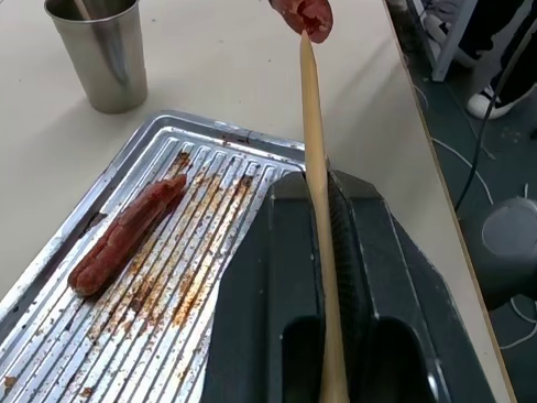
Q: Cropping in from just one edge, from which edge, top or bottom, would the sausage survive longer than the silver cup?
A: top
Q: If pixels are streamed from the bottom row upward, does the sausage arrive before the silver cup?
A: yes
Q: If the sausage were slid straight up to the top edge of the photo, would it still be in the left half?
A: yes
